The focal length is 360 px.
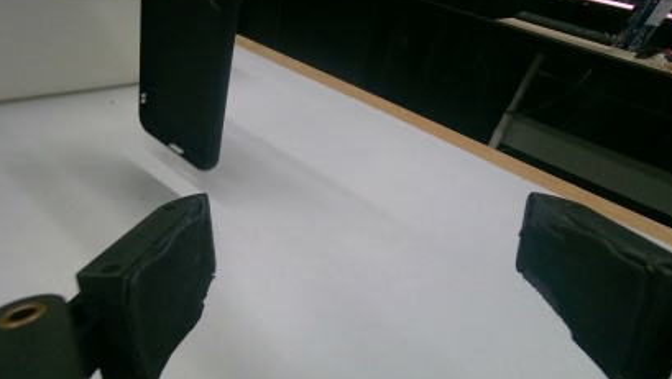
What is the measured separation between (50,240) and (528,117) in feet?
5.75

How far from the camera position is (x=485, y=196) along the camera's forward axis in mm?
350

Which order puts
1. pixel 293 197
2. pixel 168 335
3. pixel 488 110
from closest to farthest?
1. pixel 168 335
2. pixel 293 197
3. pixel 488 110

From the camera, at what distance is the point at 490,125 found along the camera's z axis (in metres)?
2.02

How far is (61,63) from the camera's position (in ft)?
1.05

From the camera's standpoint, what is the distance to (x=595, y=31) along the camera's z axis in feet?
4.11

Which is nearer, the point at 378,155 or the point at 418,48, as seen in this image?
the point at 378,155

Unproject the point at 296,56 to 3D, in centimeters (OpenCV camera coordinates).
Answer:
(-17.6, -59.5, 158.9)

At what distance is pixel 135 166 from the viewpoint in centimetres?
27.7

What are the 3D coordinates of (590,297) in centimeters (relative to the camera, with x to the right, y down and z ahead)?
(5.2, 2.2, 7.3)

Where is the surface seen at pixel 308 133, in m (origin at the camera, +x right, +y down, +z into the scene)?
(-0.030, -0.059, 0.380)

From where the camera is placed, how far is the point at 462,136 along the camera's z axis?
1.691 ft

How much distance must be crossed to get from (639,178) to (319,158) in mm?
1605

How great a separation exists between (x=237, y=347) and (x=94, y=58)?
31.9 cm

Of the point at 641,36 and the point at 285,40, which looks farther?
the point at 285,40

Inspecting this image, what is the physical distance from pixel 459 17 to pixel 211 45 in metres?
1.02

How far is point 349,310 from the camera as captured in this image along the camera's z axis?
209 mm

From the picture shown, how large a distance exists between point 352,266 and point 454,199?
143 mm

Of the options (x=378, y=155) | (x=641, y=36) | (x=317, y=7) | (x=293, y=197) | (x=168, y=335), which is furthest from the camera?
(x=317, y=7)

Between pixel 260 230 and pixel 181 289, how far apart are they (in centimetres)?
17.3

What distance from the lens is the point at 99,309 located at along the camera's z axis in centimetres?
6.0

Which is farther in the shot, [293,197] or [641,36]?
[641,36]

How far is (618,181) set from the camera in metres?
1.45
